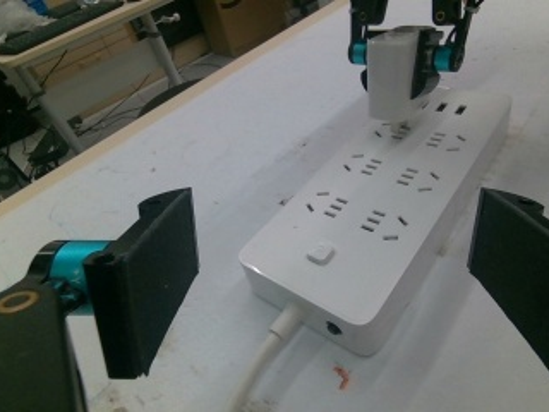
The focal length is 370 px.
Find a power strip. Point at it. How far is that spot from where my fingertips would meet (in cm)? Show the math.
Where the fingertips would meet: at (332, 230), depth ~ 11.4 cm
Power strip: at (338, 256), depth ~ 19.5 cm
Forward = object depth - fingertip depth = 19.5 - 11.4 = 8.1 cm
Right of the fingertips ~ 1.0 cm
Down from the fingertips ~ 1.9 cm
Total distance = sqrt(forward**2 + right**2 + down**2) = sqrt(8.1**2 + 1.0**2 + 1.9**2) = 8.4 cm
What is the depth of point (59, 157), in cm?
188.8
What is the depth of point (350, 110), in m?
0.364
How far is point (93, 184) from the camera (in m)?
0.366
